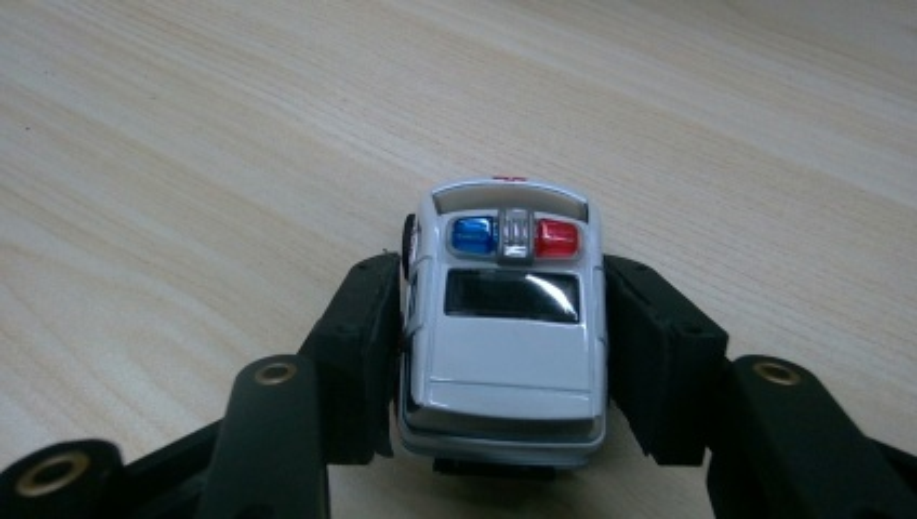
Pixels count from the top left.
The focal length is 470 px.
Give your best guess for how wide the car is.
33 mm
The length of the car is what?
49 mm
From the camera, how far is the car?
70 mm
